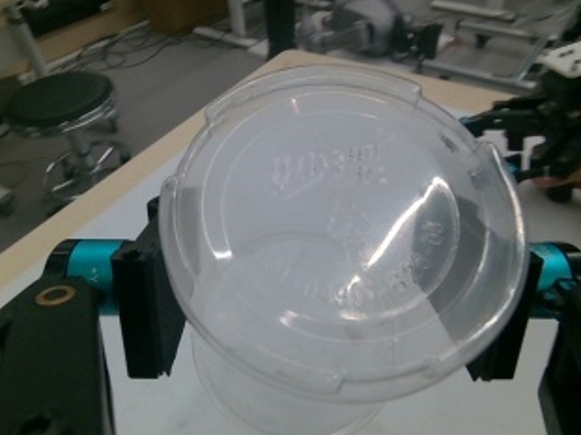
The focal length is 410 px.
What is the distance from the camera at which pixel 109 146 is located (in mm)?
1460

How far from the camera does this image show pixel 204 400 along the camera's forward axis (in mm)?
325

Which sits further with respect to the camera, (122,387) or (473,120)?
(473,120)

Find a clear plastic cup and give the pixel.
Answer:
[342, 243]

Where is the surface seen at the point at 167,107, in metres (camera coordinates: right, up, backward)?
(-0.607, 0.542, -1.960)

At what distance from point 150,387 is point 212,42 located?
257.1cm

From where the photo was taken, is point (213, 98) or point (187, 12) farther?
point (187, 12)

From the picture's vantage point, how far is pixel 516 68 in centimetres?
210.7

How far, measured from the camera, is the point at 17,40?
1.566m

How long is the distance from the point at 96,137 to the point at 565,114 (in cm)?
177.3

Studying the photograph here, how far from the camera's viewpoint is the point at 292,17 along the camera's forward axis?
146.8 centimetres

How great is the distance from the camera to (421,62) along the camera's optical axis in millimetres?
2106

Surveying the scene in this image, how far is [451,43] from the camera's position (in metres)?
2.335

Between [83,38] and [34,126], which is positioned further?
[83,38]

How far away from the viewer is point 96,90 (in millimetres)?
1152

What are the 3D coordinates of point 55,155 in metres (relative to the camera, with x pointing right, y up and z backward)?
(-0.991, 0.260, -1.652)

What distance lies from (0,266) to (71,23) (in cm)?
243.4

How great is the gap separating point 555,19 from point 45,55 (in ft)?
9.637
